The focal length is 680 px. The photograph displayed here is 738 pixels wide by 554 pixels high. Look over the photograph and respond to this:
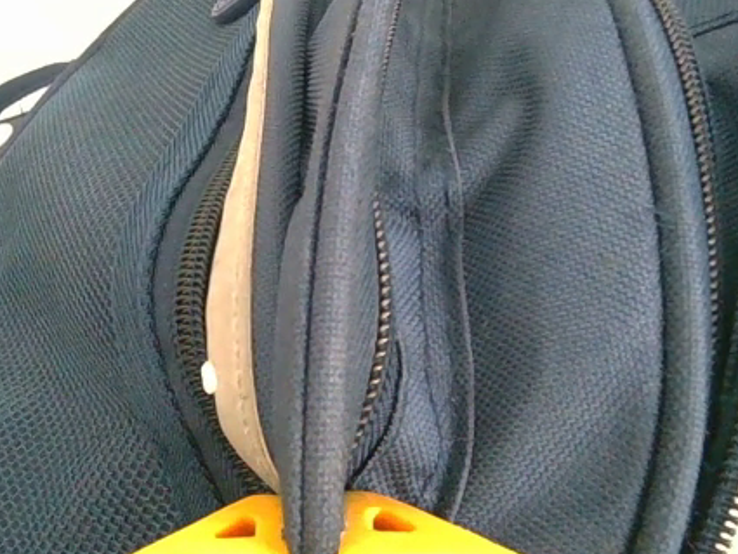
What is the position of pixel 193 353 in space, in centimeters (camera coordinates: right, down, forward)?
(-2.8, 1.2, 10.6)

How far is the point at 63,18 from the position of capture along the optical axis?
0.530m

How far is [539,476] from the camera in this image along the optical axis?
101 millimetres

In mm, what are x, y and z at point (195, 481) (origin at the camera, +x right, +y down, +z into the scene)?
(-28, 33, 107)

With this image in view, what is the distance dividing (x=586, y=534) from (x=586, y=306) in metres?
0.033

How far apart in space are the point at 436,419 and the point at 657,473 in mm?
32

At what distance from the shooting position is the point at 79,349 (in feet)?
0.403

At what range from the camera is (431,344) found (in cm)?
10.7

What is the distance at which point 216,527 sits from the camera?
0.258 feet

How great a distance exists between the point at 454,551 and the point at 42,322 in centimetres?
9.4

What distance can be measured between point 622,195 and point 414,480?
0.179 ft

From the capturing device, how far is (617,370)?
0.103m

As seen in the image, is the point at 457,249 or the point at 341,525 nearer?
the point at 341,525

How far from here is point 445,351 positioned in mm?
108

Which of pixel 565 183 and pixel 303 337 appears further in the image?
pixel 565 183

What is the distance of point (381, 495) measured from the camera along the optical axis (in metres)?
0.087

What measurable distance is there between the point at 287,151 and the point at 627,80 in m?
0.061

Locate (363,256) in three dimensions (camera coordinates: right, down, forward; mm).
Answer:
(-1, -3, 84)

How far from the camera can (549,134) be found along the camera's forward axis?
0.114 m

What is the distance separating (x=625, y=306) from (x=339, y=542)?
57mm
